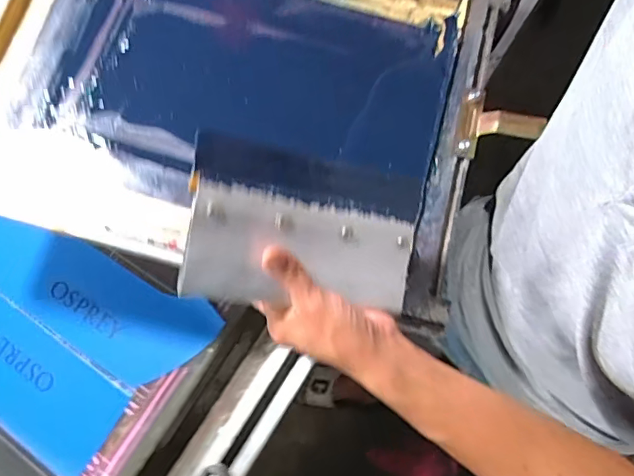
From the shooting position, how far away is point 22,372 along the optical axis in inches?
26.39

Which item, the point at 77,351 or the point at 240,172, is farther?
the point at 77,351

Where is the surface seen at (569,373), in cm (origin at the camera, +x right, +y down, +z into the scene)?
(23.6, 12.7, 48.7)

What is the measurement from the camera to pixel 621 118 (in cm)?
30.1

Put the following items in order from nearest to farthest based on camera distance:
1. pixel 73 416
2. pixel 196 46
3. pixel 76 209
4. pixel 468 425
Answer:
pixel 468 425 < pixel 76 209 < pixel 196 46 < pixel 73 416

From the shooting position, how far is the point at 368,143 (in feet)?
1.860

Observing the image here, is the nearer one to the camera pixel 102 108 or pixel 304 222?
pixel 304 222

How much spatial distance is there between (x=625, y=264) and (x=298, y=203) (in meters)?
0.226

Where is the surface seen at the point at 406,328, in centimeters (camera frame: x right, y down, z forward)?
(8.8, 8.9, 50.5)

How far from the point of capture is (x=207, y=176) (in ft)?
1.244

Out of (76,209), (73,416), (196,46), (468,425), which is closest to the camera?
(468,425)

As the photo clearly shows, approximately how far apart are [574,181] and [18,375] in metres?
0.697

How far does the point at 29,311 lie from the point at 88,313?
8.9cm

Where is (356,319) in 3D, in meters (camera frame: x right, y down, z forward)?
(0.030, 0.063, 0.394)

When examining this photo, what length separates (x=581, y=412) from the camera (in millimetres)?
511

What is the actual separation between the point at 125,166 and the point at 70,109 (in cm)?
9.9

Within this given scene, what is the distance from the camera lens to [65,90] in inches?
22.33

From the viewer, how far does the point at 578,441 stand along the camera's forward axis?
0.406 m

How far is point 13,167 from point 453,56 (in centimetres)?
50.2

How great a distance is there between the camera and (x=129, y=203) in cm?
52.6

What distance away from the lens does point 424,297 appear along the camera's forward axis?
502mm

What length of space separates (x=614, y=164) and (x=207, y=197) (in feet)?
0.879

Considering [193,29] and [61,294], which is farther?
[61,294]
